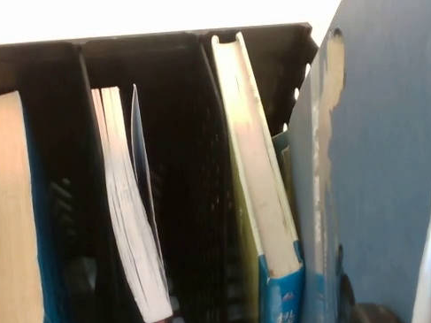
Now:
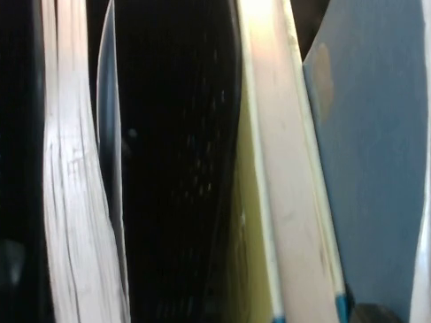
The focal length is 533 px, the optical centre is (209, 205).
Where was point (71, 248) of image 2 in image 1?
[128, 239]
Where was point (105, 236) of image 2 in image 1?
[146, 230]
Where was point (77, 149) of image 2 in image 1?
[125, 185]
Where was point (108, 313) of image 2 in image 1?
[152, 269]
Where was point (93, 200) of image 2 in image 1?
[137, 212]
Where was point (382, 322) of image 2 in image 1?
on the gripper
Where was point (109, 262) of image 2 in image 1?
[149, 243]
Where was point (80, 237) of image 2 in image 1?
[133, 232]
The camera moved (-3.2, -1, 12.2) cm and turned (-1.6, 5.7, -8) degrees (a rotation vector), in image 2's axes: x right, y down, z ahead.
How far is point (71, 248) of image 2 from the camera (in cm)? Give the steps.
Match in image 1: (128, 239)
Lens distortion: small
With the camera's turn undone = (128, 239) rotated by (1.6, -5.7, 8) degrees = (70, 209)
Shift in y = 209 - 248 = -39 px
Pixels from centre = 209 - 205 = 4 px
Depth = (focal length * move down - pixels from centre * move ahead) / shift = (533 * (-1) - 4 * 12.2) / (-39) = (-533 - 48.8) / (-39) = -581.8 / (-39) = 14.9 cm
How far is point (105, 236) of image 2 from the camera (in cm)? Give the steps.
Match in image 1: (146, 230)
Lens distortion: small
With the camera's turn undone = (146, 230) rotated by (1.6, -5.7, 8) degrees = (90, 203)
Shift in y = 203 - 236 = -33 px
Pixels from centre = 203 - 205 = -2 px
Depth = (focal length * move down - pixels from centre * move ahead) / shift = (533 * (-1) - (-2) * 12.2) / (-33) = (-533 - (-24.4)) / (-33) = -508.6 / (-33) = 15.4 cm
